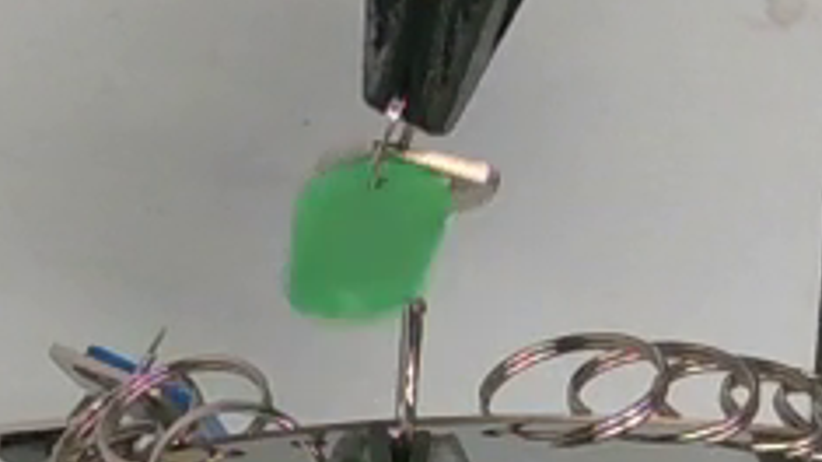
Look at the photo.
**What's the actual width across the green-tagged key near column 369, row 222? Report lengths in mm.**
21

